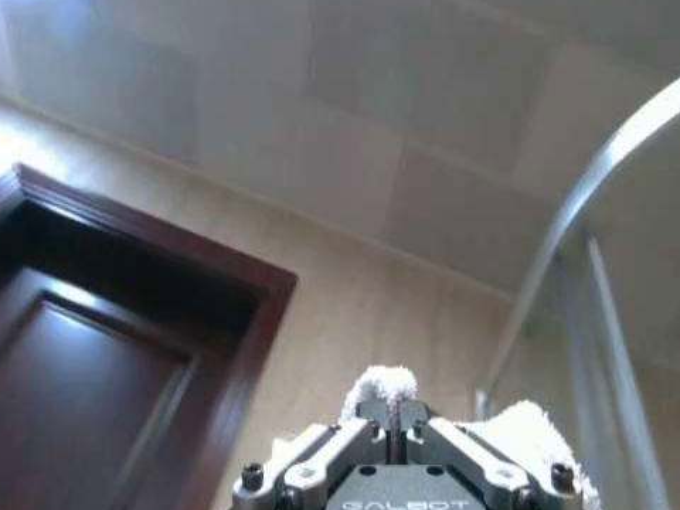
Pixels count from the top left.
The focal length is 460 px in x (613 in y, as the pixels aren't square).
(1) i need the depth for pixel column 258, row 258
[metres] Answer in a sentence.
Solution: The image puts pixel column 258, row 258 at a depth of 1.3 m.
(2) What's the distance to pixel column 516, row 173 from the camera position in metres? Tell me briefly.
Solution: Pixel column 516, row 173 is at a depth of 1.2 m.
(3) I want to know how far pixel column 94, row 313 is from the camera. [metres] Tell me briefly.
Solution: Pixel column 94, row 313 sits 1.2 m from the camera.
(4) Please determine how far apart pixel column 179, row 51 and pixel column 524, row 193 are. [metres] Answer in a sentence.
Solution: The Euclidean distance from pixel column 179, row 51 to pixel column 524, row 193 measures 1.0 m.
